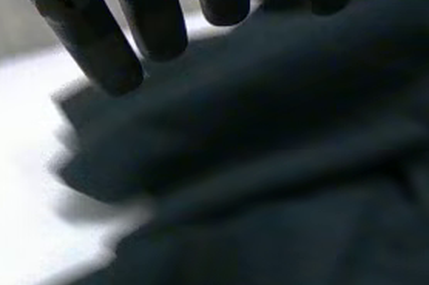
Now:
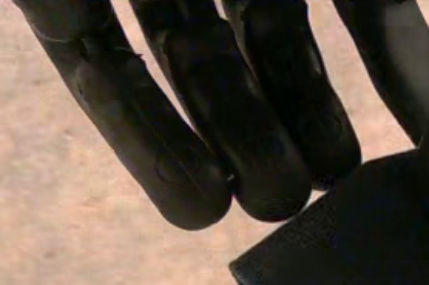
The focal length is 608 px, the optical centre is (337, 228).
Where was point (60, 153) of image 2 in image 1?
out of view
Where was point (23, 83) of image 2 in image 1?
out of view
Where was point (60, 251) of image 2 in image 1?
out of view
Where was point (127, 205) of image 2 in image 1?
out of view
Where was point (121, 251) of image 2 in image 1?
out of view
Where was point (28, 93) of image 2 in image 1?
out of view
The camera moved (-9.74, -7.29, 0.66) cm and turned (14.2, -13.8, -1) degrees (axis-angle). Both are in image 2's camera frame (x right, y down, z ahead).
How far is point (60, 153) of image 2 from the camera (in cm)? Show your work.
Same point in image 1: out of view, so can't triangulate
Estimated depth ~ 57.7 cm
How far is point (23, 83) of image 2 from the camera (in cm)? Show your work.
Same point in image 1: out of view, so can't triangulate
Estimated depth ~ 55.1 cm
